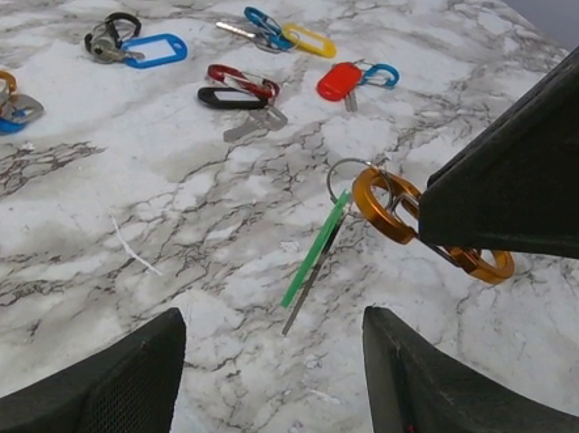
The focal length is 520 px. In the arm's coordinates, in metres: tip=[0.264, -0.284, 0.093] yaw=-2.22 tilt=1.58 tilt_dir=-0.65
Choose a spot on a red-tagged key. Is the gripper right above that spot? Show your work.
Red-tagged key: at (343, 77)
Going straight down, the gripper lands at: (220, 428)
Gap right in the image ≈ 0.067 m
Gap up in the image ≈ 0.273 m
Image right, in the arm's axes = (cos(yaw), sin(yaw)) = (cos(-2.22), sin(-2.22)) = (-0.605, -0.797)
Image up, in the arm's axes = (-sin(yaw), cos(yaw)) = (0.797, -0.605)
Move = gap right × image right + gap up × image up = 0.067 × (-0.605, -0.797) + 0.273 × (0.797, -0.605) = (0.177, -0.219) m
New position = tip + move = (0.264, -0.284) + (0.177, -0.219) = (0.441, -0.503) m
Distance to move = √(0.177² + (-0.219)²) = 0.282 m
Lined up (within 0.02 m)? 0.282 ≥ 0.02, so no
